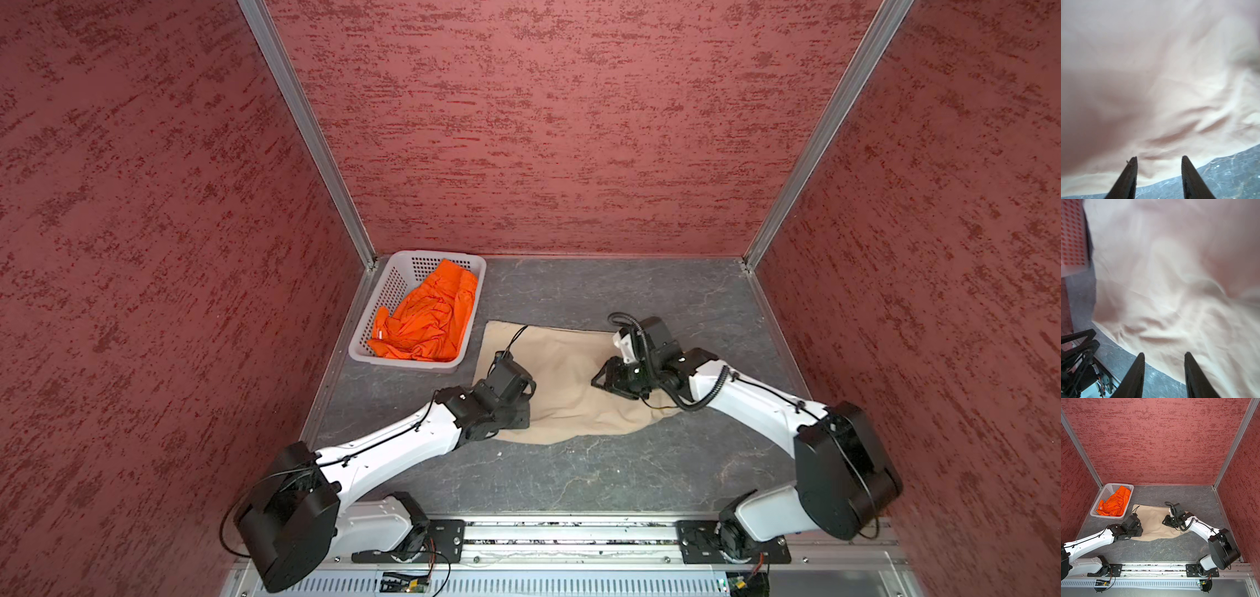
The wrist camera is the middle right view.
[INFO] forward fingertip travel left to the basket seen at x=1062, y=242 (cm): 23.0
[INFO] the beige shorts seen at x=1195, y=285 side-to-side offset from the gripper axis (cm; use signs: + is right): 4.5
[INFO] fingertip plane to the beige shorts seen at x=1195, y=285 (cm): 7.9
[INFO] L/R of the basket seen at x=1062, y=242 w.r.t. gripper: left
